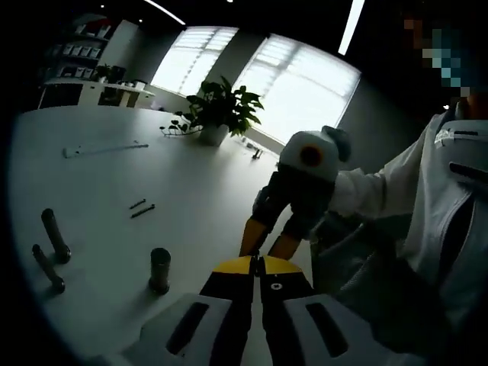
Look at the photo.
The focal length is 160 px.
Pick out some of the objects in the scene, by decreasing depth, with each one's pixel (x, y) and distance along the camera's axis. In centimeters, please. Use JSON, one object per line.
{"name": "green potted plant", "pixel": [220, 110], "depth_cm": 71.8}
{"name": "dark metal cylinder", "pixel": [158, 281], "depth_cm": 12.2}

